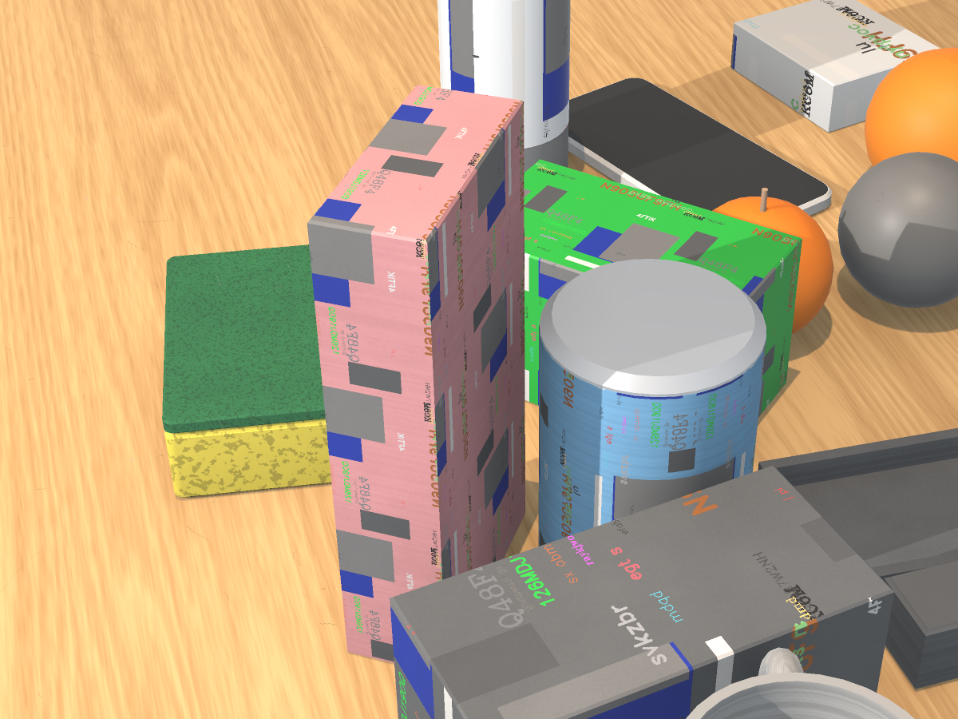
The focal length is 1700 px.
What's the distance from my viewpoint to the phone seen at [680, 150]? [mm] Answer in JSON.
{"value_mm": 841}
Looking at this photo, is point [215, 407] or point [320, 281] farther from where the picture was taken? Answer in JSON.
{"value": "point [215, 407]"}
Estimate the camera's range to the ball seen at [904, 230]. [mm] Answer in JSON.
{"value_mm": 702}
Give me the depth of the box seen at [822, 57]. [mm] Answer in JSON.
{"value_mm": 876}
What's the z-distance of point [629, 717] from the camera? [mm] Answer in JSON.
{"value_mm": 479}
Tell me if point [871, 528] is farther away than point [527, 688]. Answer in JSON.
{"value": true}
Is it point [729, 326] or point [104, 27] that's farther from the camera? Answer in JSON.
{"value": "point [104, 27]"}
